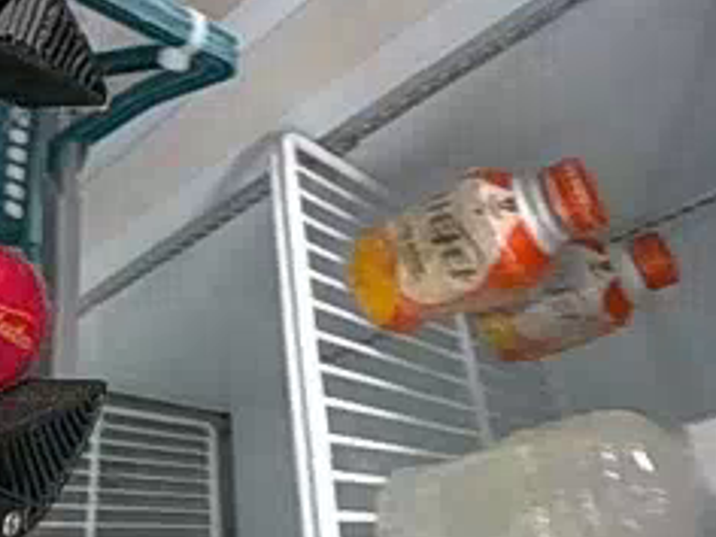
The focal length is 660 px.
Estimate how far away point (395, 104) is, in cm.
39.4
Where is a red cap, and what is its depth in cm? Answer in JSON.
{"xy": [565, 177], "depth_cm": 31.9}
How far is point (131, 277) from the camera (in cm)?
53.8
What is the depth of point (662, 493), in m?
0.242
